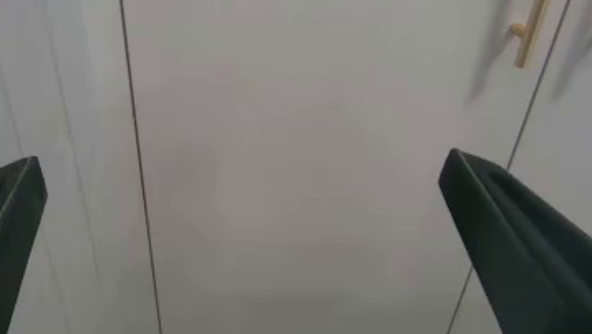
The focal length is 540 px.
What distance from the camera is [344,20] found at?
518 millimetres

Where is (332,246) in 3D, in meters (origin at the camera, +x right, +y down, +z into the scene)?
(0.043, 0.099, 0.685)

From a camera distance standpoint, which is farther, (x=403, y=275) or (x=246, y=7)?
(x=403, y=275)

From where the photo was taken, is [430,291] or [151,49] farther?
[430,291]

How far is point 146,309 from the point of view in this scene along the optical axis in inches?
27.94

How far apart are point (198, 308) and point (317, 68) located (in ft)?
1.220

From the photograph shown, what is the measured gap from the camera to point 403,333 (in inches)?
31.47

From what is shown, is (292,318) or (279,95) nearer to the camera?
(279,95)

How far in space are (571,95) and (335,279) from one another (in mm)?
335

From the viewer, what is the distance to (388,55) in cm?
54.6

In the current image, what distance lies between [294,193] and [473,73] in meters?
0.219

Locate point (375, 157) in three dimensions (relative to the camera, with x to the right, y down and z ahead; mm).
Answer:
(84, -10, 614)

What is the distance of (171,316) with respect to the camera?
2.384 feet

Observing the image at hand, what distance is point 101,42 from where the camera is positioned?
487 mm

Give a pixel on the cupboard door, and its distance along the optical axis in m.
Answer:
(307, 140), 0.588 m

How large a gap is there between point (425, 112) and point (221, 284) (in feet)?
1.082

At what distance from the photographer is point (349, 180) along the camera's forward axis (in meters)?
0.628

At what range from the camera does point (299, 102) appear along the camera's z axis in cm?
56.0
